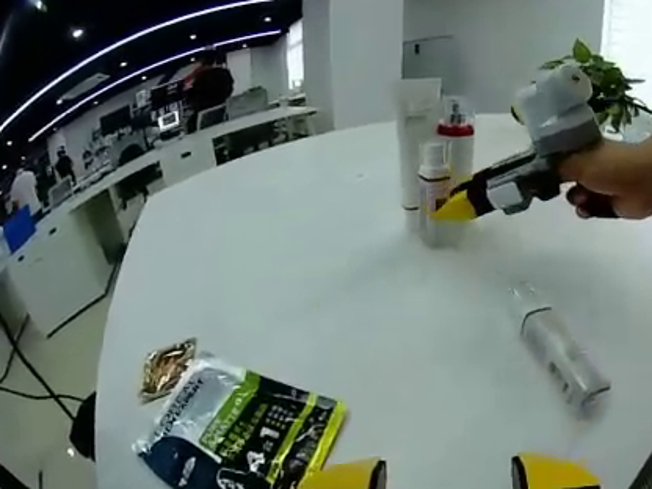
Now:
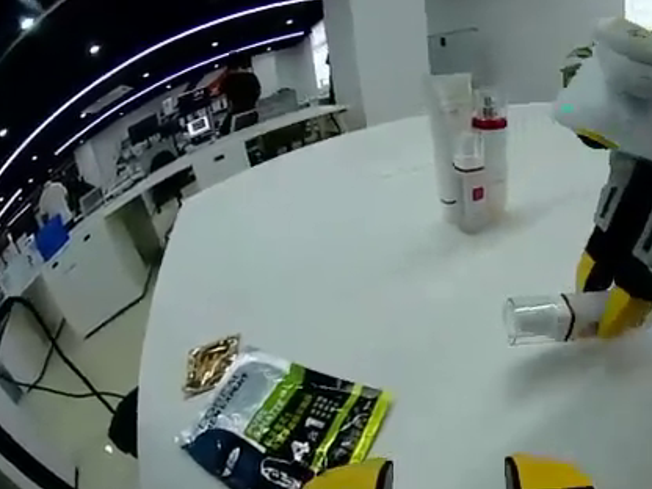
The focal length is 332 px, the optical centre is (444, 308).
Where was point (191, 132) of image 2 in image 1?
[161, 126]
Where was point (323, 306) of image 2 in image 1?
[280, 312]
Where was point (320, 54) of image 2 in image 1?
[294, 54]
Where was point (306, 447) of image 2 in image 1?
[261, 458]
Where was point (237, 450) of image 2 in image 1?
[193, 460]
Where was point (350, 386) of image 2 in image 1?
[305, 395]
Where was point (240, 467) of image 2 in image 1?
[196, 478]
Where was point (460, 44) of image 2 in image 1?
[433, 52]
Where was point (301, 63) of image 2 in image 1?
[275, 62]
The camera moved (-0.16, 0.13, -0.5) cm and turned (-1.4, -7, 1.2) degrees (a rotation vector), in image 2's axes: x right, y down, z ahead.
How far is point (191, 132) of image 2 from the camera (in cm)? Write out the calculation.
Match in image 1: (161, 126)
Lens distortion: too large to triangulate
Estimated depth ≈ 297.7 cm
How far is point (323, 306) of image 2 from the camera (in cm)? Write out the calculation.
Match in image 1: (280, 312)
Lens distortion: too large to triangulate
Estimated depth ≈ 30.5 cm
